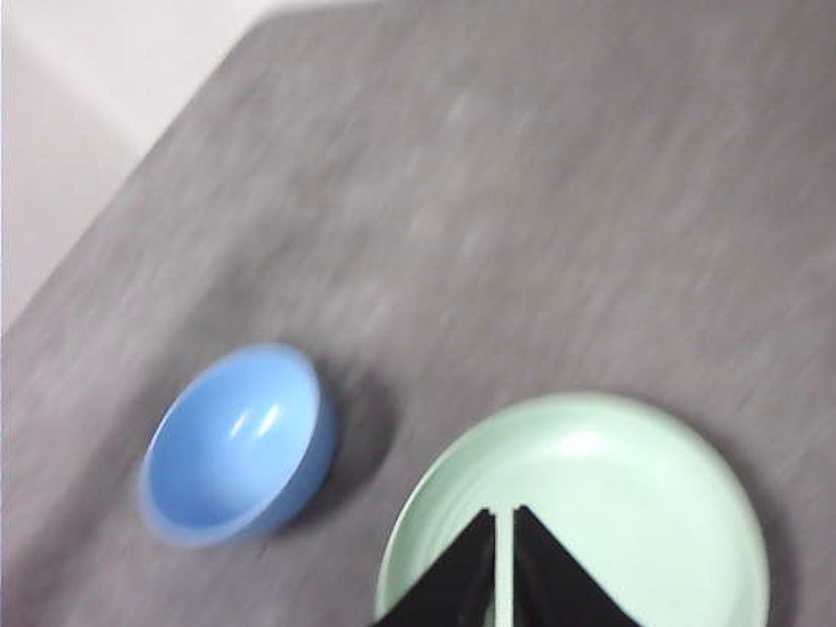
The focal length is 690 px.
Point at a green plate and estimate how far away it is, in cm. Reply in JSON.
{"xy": [647, 505], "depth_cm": 36.5}
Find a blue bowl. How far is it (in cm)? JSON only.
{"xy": [239, 454], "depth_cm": 49.4}
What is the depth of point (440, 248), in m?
0.537
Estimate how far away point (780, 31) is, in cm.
51.4
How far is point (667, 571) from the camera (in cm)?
34.5
